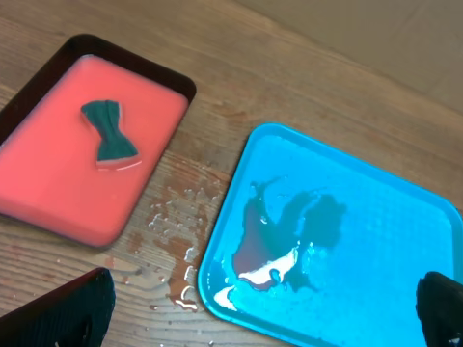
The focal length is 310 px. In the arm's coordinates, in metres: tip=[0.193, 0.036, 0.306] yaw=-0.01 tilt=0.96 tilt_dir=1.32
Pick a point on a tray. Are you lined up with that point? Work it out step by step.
Tray: pixel (333, 235)
Where the gripper would land if lowered vertically: (175, 318)
Gap right in the picture ≈ 0.216 m
Gap up in the picture ≈ 0.117 m
Picture right, in the arm's axes = (cos(yaw), sin(yaw)) = (cos(-0.01), sin(-0.01)) = (1.000, -0.010)
Picture up, in the arm's axes = (-sin(yaw), cos(yaw)) = (0.010, 1.000)
Move = gap right · picture right + gap up · picture up = 0.216 · (1.000, -0.010) + 0.117 · (0.010, 1.000) = (0.217, 0.115) m
Target = tip + move = (0.193, 0.036) + (0.217, 0.115) = (0.410, 0.151) m
Distance to move = √(0.217² + 0.115²) = 0.246 m
Lined up (within 0.02 m)? 0.246 ≥ 0.02, so no
